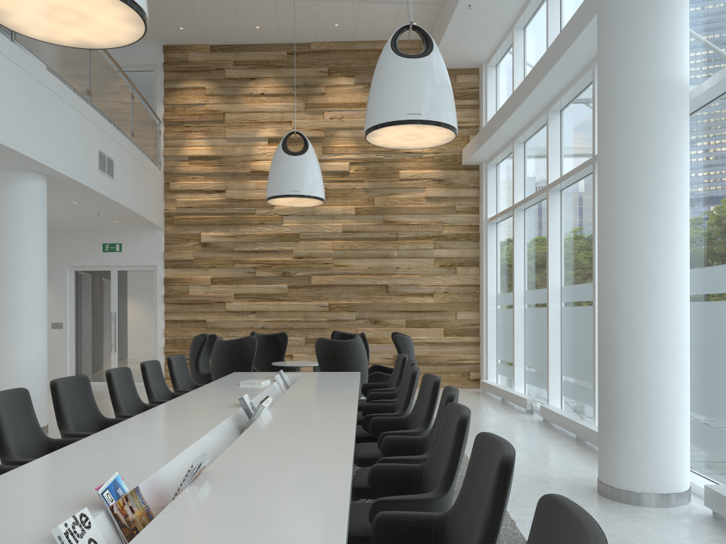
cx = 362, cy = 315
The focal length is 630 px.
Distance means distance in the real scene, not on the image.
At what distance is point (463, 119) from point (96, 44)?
9157mm

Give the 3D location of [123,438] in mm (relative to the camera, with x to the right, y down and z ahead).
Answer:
(-1329, 680, 3482)

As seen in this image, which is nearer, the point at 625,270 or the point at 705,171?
the point at 625,270

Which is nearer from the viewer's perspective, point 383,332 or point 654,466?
point 654,466

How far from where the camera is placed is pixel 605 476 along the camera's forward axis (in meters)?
4.86

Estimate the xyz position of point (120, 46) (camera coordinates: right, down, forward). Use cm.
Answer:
(-150, -167, 389)

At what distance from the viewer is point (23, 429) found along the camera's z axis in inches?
149

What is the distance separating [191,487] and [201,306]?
10.2m

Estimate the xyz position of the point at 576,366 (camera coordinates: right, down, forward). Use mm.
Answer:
(2738, 654, 8053)

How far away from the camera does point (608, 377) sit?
4826 mm

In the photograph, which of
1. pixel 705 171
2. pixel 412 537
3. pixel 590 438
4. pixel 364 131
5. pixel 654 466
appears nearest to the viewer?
pixel 412 537

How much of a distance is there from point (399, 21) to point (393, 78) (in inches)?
260

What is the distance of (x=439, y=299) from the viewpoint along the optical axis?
1210 cm

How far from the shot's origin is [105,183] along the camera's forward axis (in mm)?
8858

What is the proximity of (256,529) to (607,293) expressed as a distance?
12.1 ft

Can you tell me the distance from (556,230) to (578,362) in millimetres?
1873

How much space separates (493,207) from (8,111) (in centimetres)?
812

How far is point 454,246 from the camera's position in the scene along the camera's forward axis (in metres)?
12.1

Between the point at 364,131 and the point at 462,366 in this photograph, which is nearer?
the point at 364,131

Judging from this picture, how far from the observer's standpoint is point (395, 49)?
18.7ft

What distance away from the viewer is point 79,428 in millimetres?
4512

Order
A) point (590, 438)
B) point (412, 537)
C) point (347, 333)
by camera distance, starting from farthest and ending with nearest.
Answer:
point (347, 333)
point (590, 438)
point (412, 537)

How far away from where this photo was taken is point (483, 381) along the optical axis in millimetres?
11326
